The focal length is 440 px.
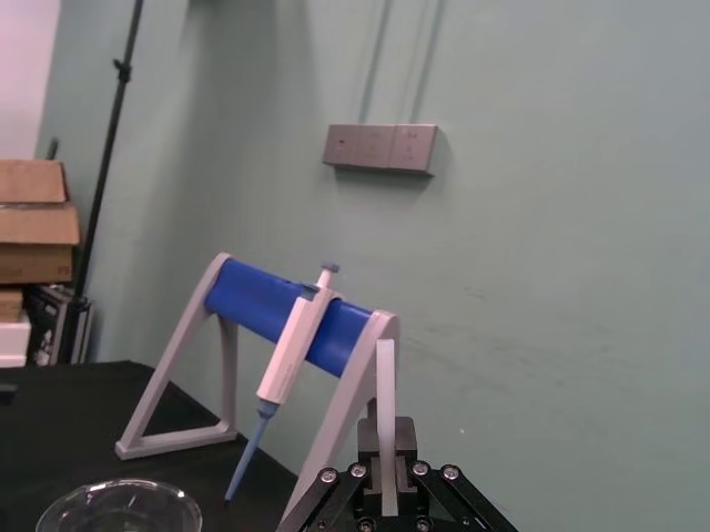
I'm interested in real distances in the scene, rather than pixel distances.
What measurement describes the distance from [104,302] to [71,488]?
4.440 ft

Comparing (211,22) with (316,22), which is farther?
(211,22)

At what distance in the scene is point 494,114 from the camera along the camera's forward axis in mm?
765

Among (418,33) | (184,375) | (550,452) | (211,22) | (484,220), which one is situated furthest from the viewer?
(211,22)

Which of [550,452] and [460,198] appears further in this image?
[460,198]

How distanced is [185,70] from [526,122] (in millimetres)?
1177

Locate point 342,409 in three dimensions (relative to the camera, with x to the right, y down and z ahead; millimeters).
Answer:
(-15, 121, 385)

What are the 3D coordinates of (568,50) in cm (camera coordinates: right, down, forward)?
(33.7, -35.9, 69.7)

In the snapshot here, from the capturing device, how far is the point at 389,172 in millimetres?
883

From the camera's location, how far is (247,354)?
1082 mm

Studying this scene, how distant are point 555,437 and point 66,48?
2672 mm

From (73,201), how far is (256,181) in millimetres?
1280

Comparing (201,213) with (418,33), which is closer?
(418,33)

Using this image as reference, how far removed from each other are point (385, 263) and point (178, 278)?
768 mm

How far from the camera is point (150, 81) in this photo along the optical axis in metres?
1.57

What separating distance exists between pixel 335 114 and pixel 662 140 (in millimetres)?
642

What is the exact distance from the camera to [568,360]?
2.156 feet

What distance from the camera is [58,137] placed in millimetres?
2127

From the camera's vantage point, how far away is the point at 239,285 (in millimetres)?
542

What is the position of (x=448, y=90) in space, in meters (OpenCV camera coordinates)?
(0.169, -0.346, 0.823)

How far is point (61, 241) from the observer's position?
5.469 feet

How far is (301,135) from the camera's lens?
105.8cm

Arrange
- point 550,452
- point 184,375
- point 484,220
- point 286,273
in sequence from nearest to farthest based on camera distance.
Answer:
point 550,452, point 484,220, point 286,273, point 184,375
